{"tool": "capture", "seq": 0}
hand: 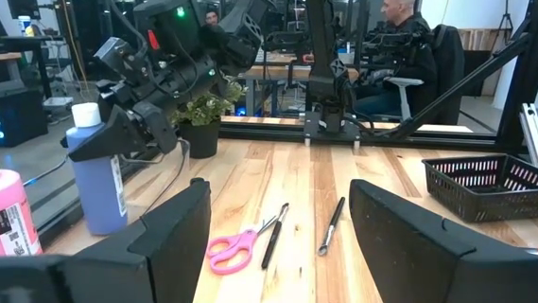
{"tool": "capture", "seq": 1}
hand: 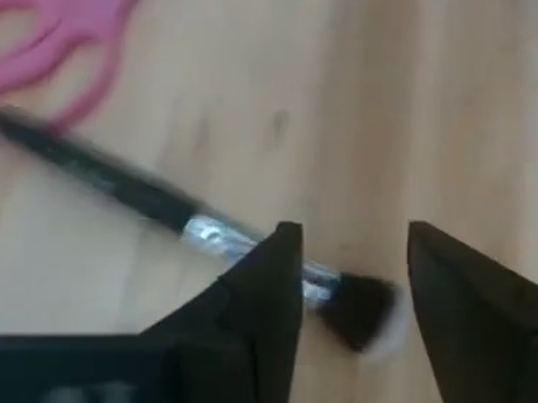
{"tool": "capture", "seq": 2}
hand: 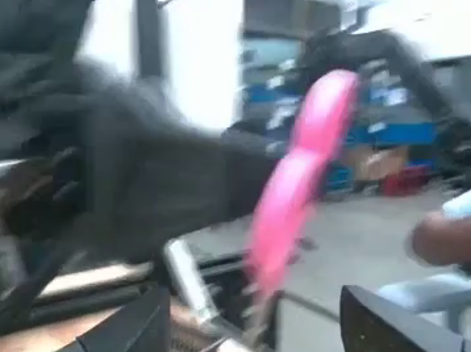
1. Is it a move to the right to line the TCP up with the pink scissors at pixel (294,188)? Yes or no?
yes
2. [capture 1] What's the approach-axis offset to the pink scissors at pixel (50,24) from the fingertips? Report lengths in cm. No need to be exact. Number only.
8
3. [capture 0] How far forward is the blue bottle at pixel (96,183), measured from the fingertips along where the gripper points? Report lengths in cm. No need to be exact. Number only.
22
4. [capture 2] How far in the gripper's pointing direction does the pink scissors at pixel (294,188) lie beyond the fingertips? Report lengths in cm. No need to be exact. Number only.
3
